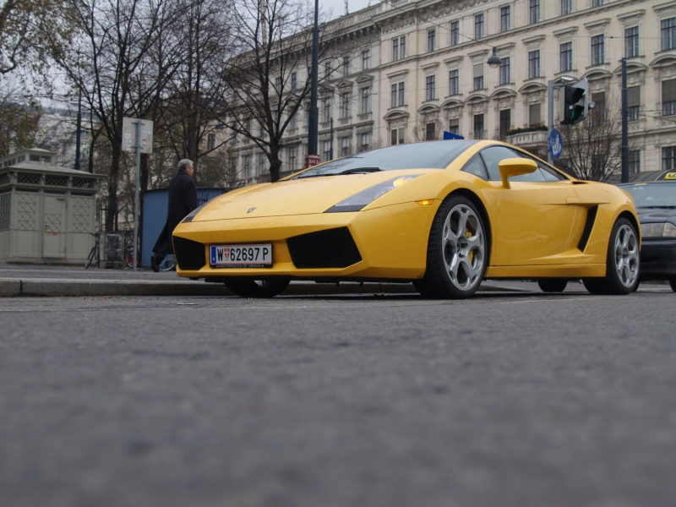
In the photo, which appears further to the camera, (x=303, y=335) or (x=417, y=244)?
(x=417, y=244)

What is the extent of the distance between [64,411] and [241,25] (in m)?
28.0

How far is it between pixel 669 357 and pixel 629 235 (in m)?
5.43

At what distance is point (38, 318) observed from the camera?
336cm

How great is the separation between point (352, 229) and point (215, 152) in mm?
46949

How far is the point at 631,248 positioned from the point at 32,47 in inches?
861

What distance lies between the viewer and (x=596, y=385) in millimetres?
1599

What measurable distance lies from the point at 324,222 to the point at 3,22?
21.7 meters

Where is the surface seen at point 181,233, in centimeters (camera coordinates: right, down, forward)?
(-115, -15, 596)

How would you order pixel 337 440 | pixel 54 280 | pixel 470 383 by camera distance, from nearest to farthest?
pixel 337 440, pixel 470 383, pixel 54 280

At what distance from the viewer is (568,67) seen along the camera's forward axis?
48.6 meters

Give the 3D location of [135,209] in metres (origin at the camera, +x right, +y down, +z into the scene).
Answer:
(-3.76, -0.82, 15.09)

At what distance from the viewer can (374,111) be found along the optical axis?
59.9 m

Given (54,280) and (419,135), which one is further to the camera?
(419,135)

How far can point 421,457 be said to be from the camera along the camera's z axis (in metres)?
1.01

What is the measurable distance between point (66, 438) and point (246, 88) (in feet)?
96.5

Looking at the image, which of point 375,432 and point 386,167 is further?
point 386,167

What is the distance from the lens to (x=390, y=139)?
58125 millimetres

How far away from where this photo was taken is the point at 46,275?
32.3 feet

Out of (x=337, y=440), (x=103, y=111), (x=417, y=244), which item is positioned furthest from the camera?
(x=103, y=111)

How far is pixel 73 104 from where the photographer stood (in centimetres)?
2691

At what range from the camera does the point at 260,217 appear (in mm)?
5418

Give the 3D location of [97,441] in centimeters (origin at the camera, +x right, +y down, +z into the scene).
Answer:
(-31, 25, 106)
